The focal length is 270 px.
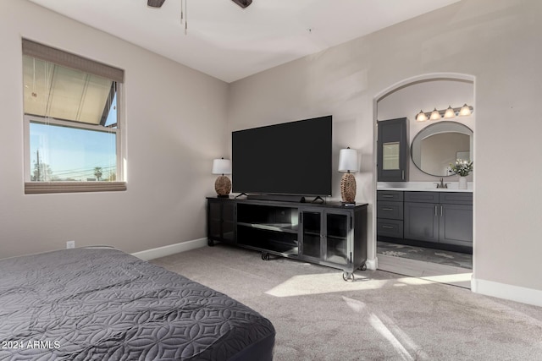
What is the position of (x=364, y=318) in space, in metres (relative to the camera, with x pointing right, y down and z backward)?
(0.69, 1.02, -2.00)

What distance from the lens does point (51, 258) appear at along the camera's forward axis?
5.19 feet

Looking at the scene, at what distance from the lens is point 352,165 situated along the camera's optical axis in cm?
299

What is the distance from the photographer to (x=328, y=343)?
5.56ft

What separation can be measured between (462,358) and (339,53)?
3.17 meters

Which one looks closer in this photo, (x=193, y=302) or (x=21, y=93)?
(x=193, y=302)

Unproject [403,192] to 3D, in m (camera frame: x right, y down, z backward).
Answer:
(2.09, 0.19, -4.26)

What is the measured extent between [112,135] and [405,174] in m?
4.47

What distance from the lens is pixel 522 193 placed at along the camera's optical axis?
89.9 inches

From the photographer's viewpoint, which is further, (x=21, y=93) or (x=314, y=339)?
(x=21, y=93)

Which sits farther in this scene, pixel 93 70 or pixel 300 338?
pixel 93 70

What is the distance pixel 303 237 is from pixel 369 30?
2.49 meters

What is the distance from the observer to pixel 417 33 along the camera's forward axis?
281 centimetres

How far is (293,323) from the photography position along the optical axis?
6.32 ft

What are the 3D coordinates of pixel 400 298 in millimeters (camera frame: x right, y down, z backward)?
(1128, 1021, -2344)

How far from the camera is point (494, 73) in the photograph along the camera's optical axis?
7.89 feet

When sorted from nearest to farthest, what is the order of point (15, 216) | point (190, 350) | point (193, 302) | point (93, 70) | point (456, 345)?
1. point (190, 350)
2. point (193, 302)
3. point (456, 345)
4. point (15, 216)
5. point (93, 70)

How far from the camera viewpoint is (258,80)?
4.17 m

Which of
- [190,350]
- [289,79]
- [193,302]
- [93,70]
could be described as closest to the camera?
[190,350]

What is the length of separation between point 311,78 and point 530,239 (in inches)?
111

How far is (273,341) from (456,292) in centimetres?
228

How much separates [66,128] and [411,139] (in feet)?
16.2

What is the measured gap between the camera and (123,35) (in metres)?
3.14
